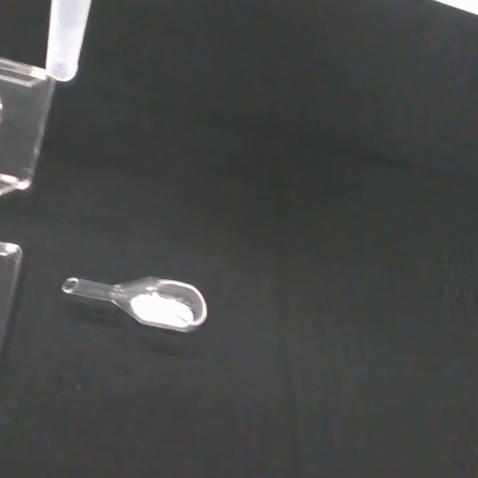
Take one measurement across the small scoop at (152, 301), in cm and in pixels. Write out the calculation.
Actual size: about 11.0 cm
Opposite edges: (62, 286), (206, 311)
Size in pixels = sqrt((206 - 62)^2 + (311 - 286)^2) = 146 px
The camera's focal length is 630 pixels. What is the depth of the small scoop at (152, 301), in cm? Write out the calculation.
Distance = focal length * actual size / size in pixels = 630 * 11.0 / 146 = 47.5 cm
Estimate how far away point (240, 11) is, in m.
0.73
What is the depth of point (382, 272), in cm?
56.7
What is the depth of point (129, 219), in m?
0.52
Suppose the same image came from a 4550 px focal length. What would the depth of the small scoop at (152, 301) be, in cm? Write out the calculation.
Distance = focal length * actual size / size in pixels = 4550 * 11.0 / 146 = 342.8 cm
